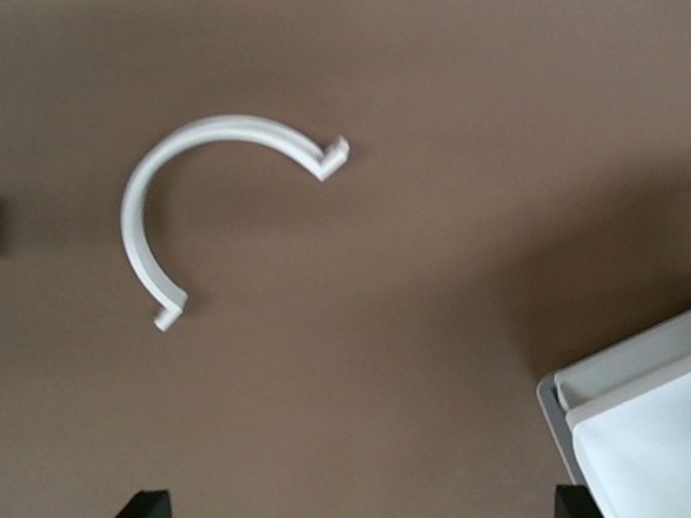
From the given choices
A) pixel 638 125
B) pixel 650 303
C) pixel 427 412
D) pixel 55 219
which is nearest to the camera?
pixel 638 125

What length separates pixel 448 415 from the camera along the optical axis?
1.856ft

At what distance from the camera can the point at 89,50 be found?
16.64 inches

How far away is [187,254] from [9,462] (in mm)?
259

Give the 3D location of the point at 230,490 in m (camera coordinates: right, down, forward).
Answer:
(-0.103, 0.210, 0.599)

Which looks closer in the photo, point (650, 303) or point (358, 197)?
point (358, 197)

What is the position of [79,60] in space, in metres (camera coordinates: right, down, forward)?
(-0.168, -0.126, 0.425)

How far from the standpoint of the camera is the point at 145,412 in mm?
556

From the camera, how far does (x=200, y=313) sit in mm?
513

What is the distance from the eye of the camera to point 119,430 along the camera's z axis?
1.848 feet

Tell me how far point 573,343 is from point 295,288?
23.8 cm

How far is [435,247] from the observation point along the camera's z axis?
1.606ft

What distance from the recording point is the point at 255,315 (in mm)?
515

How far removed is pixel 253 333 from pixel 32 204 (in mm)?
183

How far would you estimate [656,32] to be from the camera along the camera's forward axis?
417 millimetres

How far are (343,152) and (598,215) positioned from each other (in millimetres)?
203

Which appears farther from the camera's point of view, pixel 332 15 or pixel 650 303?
pixel 650 303

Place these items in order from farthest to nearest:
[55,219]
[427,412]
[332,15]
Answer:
[427,412]
[55,219]
[332,15]

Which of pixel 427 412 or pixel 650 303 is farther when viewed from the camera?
pixel 427 412

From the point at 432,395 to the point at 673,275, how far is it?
0.225 meters

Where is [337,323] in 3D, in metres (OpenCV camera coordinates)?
(-0.006, 0.052, 0.520)

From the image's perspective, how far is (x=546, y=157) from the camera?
0.458 meters

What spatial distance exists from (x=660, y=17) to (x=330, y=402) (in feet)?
1.277
